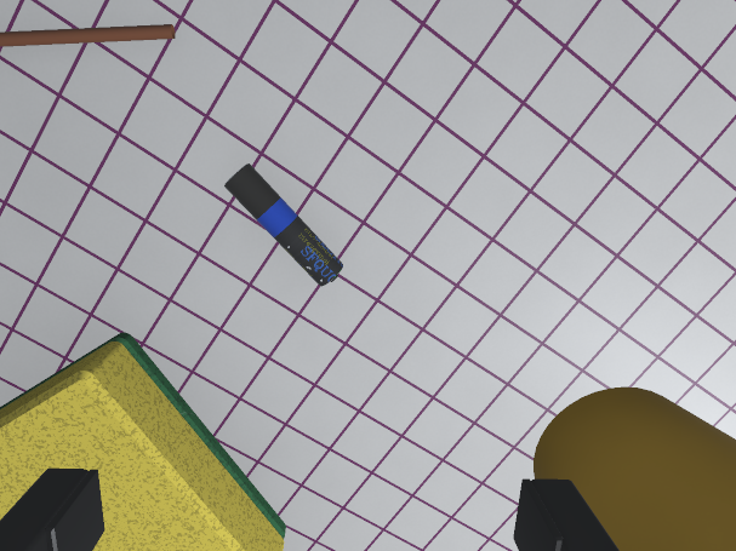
Depth aside, aligning with the battery needs a move of 10 mm left and 63 mm up.
Depth aside, aligning with the point at (258,200) needs a move of 17 mm left and 70 mm up.
Depth aside, aligning with the point at (517,222) needs a move of 66 mm right and 61 mm up.
